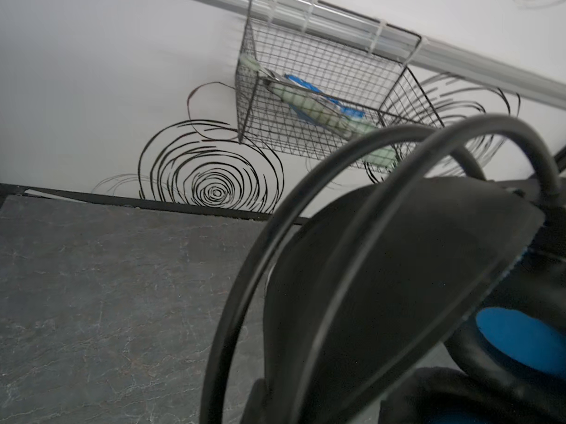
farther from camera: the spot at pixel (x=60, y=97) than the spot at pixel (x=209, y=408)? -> Yes
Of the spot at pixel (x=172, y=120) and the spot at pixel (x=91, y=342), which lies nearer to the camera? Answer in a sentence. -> Of the spot at pixel (x=172, y=120) and the spot at pixel (x=91, y=342), the camera is closer to the spot at pixel (x=91, y=342).
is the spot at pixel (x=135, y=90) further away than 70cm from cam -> No
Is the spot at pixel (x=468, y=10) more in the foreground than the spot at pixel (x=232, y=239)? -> Yes
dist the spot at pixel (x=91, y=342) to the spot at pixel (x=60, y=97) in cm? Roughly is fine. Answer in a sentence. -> The segment joining the spot at pixel (x=91, y=342) and the spot at pixel (x=60, y=97) has a length of 38cm.
